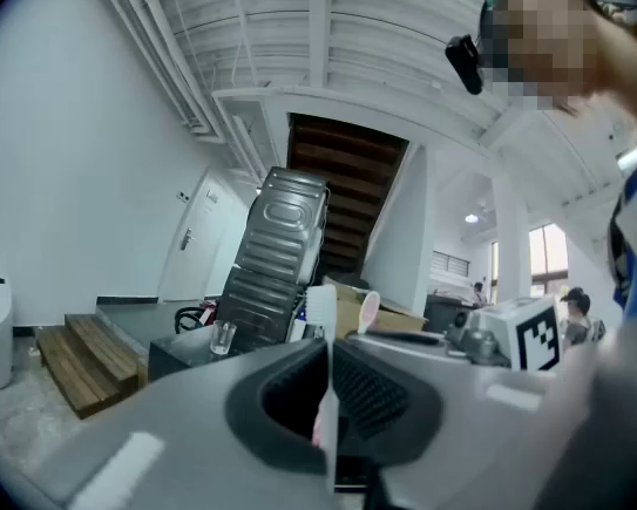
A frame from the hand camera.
how far away is the spot at pixel (304, 249) from the spot at pixel (264, 174)
[m]
=> around 2.0 m
Give a pixel on the white toothbrush, and its distance along the optical axis in m.
=> (322, 318), 0.1 m
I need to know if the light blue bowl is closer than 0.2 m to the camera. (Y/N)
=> light blue bowl not visible
Does the spot at pixel (285, 204) appear closer to the camera than the spot at pixel (198, 266) in this picture? (Y/N)
=> Y
